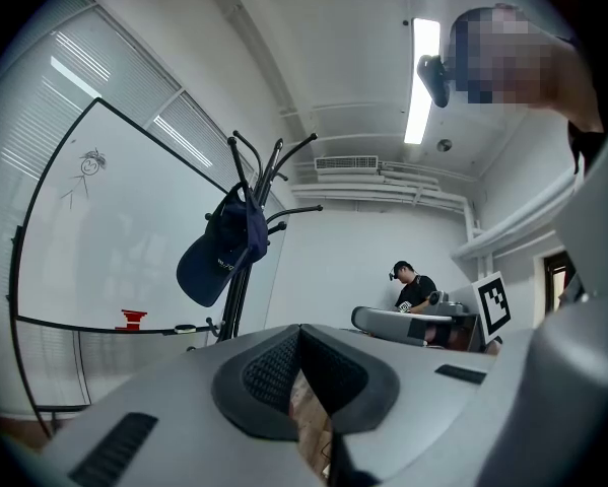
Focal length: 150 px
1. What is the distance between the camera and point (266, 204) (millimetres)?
approx. 1956 millimetres
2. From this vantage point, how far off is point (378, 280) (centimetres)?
approx. 200.4 centimetres
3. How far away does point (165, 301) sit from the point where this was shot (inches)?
approx. 22.4 inches
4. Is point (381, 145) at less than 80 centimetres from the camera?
no
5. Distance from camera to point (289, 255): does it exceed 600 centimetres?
no
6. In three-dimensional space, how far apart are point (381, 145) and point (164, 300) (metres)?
approx. 2.883 metres
